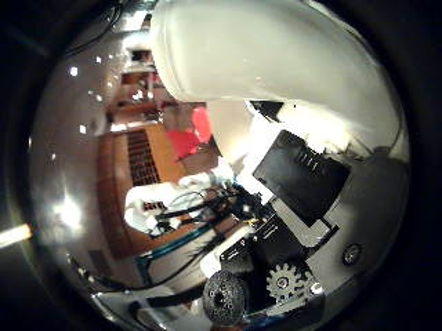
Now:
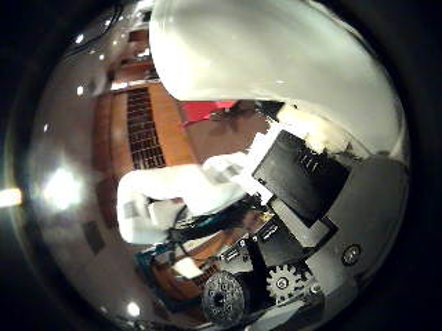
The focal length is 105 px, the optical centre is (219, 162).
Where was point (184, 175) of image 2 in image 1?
[161, 187]
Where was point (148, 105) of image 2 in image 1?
[147, 145]
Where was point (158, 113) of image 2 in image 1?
[156, 152]
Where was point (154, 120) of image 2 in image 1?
[153, 158]
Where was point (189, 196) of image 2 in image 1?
[163, 197]
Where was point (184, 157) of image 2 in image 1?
hidden
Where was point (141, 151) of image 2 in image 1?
hidden
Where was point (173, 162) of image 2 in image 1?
hidden
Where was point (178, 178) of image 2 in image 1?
[158, 188]
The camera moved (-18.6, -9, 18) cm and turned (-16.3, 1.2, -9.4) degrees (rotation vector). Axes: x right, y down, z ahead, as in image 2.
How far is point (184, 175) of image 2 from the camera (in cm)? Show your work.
Match in image 1: (161, 187)
Lens distortion: too large to triangulate
Estimated depth ≈ 25.6 cm
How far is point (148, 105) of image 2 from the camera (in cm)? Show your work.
Match in image 1: (147, 145)
Lens distortion: too large to triangulate
Estimated depth ≈ 279.2 cm
